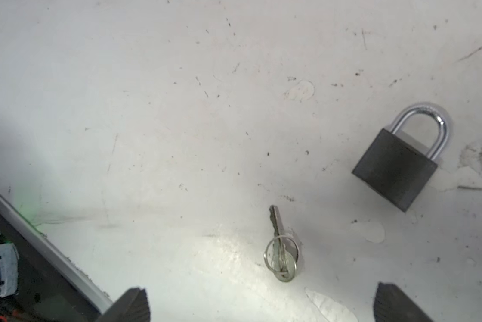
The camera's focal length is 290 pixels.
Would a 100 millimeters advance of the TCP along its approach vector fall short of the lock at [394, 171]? No
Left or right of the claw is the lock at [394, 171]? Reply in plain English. Right, no doubt.
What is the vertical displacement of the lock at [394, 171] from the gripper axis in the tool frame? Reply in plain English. Target offset 6 millimeters up.
